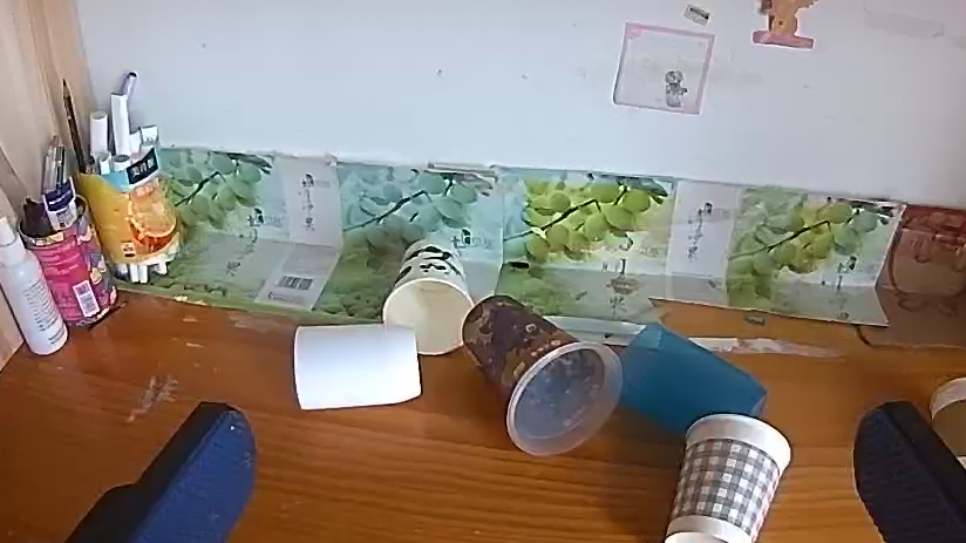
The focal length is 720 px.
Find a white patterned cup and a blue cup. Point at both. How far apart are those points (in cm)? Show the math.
White patterned cup: at (427, 298), depth ~ 54.8 cm
Blue cup: at (687, 372), depth ~ 48.8 cm
Gap across the image ~ 19.6 cm
Depth gap = 54.8 - 48.8 = 6.0 cm
Total distance = sqrt(gap across the image**2 + depth gap**2) = sqrt(19.6**2 + 6.0**2) = 20.5 cm
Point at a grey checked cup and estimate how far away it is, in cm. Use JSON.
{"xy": [725, 490], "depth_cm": 39.7}
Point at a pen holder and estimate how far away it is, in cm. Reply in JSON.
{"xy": [129, 215], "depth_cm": 56.8}
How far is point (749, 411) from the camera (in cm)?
46.6
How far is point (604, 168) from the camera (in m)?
0.62
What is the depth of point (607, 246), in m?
0.66
